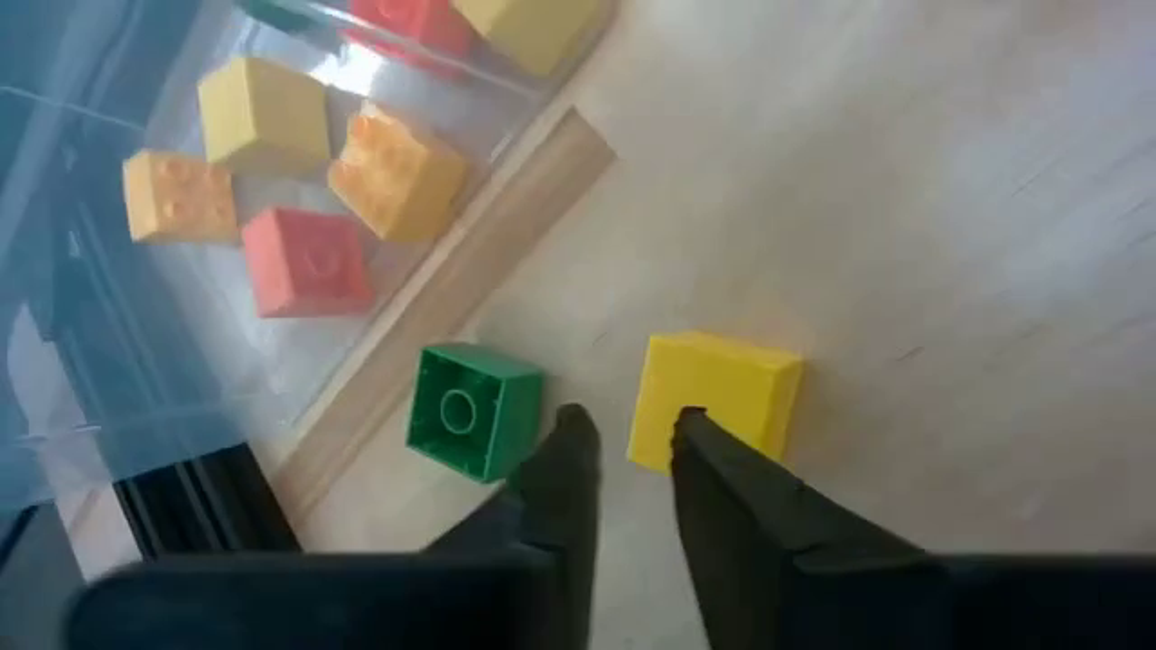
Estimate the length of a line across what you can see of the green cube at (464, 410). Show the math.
True size ≈ 3.8 cm
Endpoints: (413, 401), (539, 424)
Size in pixels = sqrt((539 - 413)^2 + (424 - 401)^2) = 128 px
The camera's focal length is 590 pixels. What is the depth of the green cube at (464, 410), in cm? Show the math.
Distance = focal length * true size / size in pixels = 590 * 3.8 / 128 = 17.5 cm
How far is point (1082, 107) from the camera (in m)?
0.12
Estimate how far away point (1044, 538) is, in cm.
12.1
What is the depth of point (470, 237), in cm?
19.1
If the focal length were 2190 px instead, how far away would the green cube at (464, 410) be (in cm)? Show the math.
Distance = focal length * true size / size in pixels = 2190 * 3.8 / 128 = 65.0 cm
